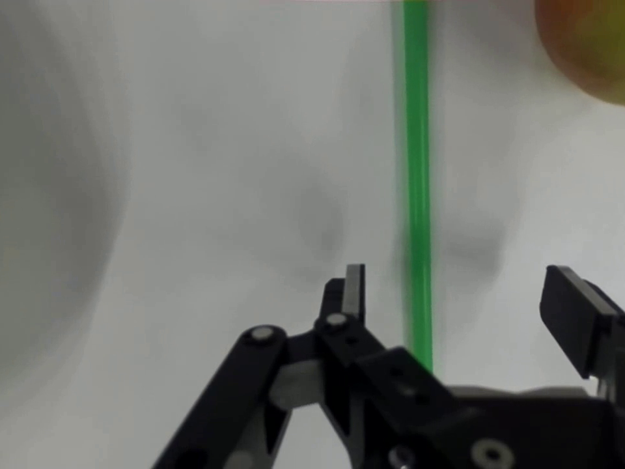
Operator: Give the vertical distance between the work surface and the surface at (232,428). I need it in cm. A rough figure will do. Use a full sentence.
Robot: Measured up from the work surface, the surface at (232,428) is at 9 cm.
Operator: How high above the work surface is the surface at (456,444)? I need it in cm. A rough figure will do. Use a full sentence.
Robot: Measured up from the work surface, the surface at (456,444) is at 11 cm.
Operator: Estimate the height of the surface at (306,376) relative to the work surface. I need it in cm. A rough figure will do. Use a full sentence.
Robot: The surface at (306,376) is 7 cm above the work surface.
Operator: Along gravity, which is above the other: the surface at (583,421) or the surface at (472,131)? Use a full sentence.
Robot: The one that's higher is the surface at (583,421).
